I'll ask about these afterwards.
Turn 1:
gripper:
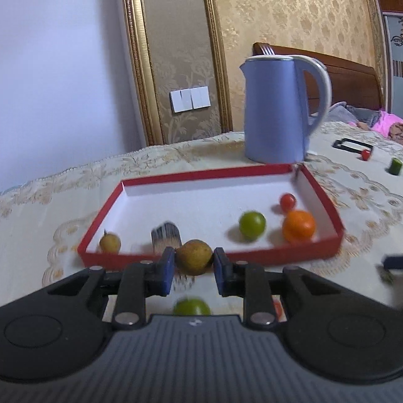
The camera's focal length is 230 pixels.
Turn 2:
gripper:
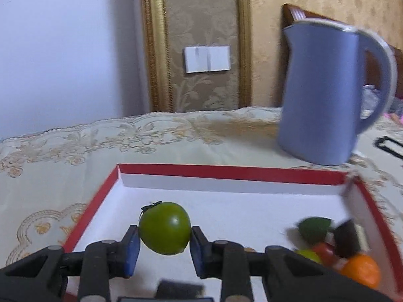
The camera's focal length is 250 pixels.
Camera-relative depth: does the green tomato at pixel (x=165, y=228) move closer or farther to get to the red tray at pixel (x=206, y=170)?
Farther.
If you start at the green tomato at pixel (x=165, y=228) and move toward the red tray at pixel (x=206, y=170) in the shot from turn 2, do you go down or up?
Up.
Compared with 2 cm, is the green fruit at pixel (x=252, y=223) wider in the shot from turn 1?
Yes.
